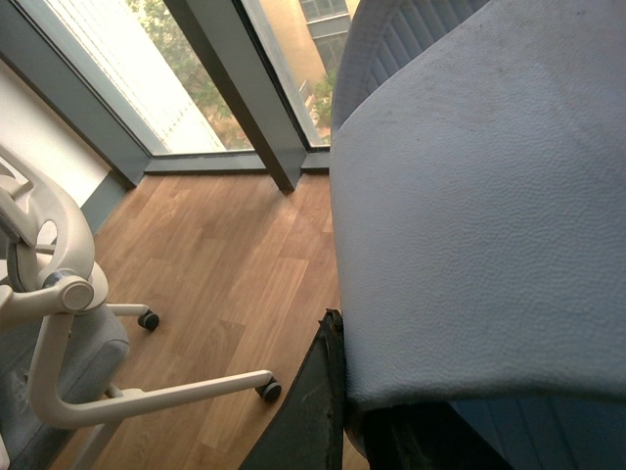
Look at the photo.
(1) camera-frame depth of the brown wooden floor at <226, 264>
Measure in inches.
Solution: 44.9 in
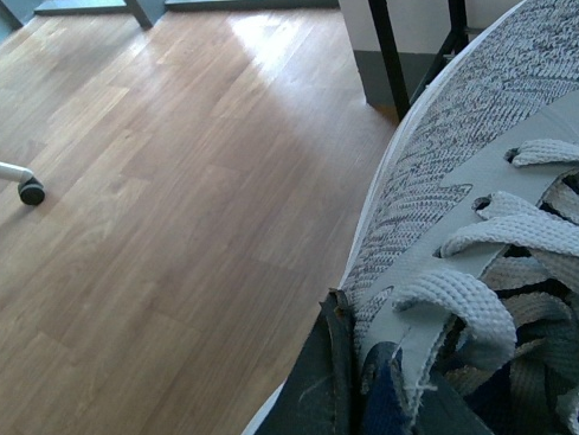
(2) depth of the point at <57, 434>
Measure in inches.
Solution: 27.6 in
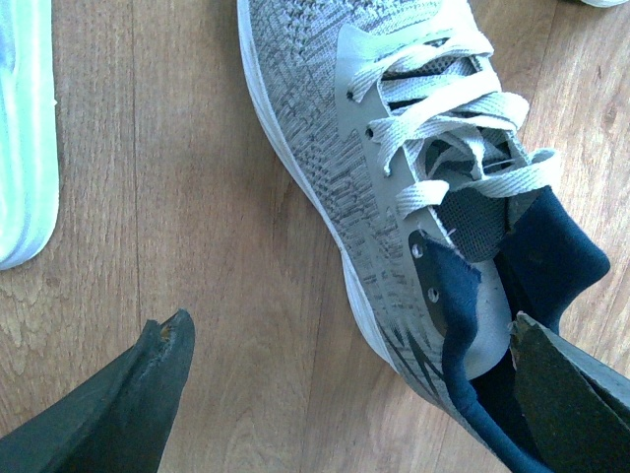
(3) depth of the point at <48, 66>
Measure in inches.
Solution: 6.6 in
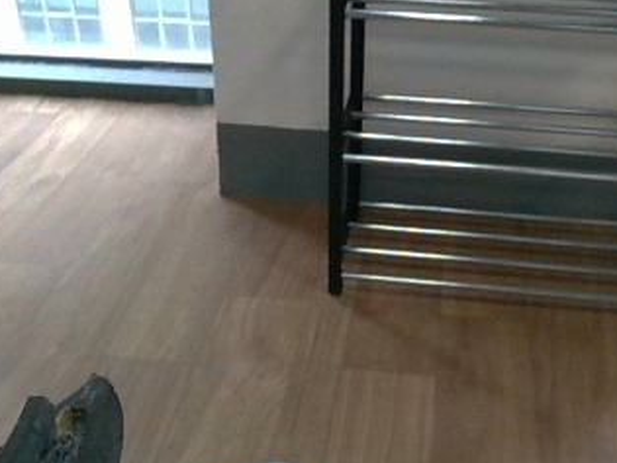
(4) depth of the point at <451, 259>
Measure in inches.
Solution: 38.7 in
